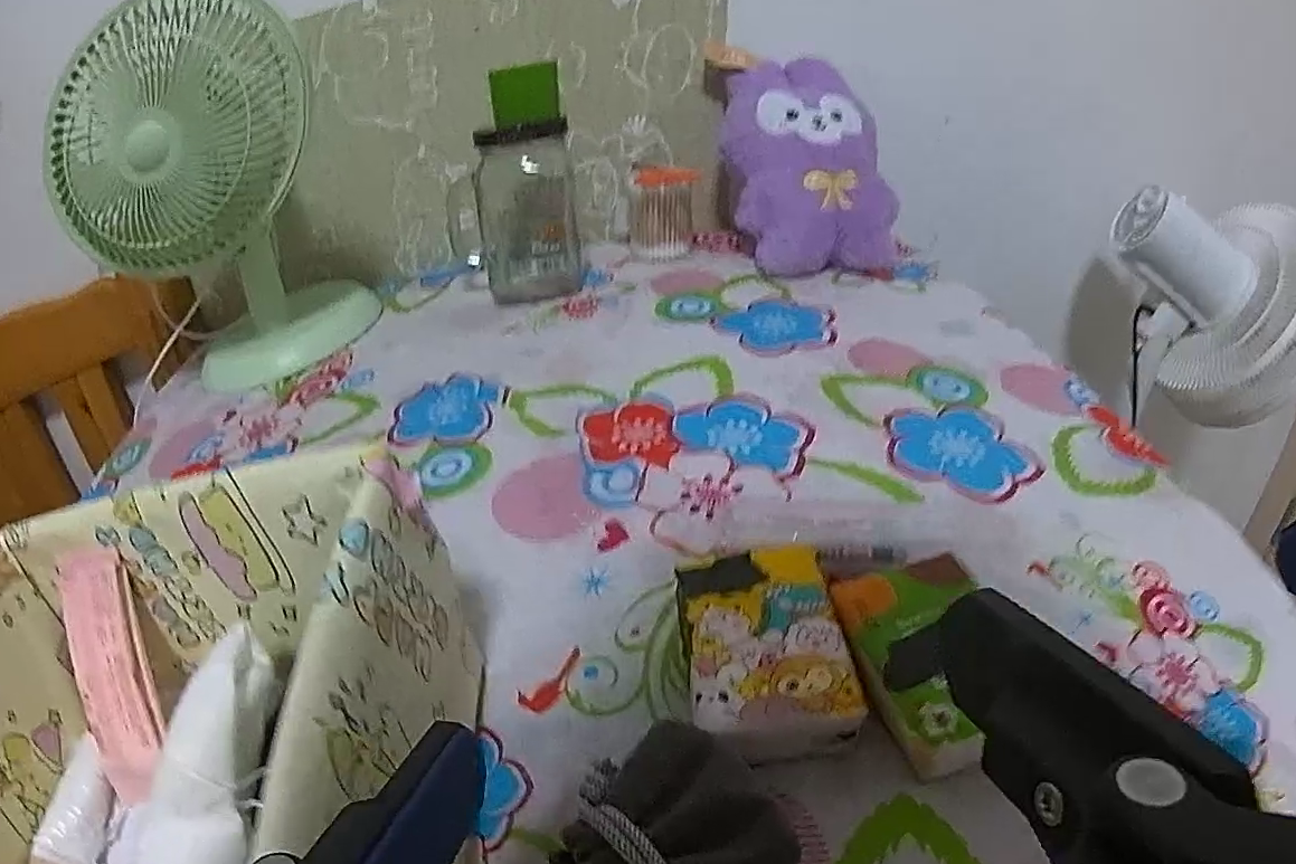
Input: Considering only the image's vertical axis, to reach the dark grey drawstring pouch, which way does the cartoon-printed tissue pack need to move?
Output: Down
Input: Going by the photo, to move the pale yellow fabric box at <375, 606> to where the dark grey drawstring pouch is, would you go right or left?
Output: Right
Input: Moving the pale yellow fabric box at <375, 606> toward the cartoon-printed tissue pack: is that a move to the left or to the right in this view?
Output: Right
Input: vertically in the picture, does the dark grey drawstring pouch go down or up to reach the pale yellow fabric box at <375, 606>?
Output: Up
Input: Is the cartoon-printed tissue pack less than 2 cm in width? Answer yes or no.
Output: No
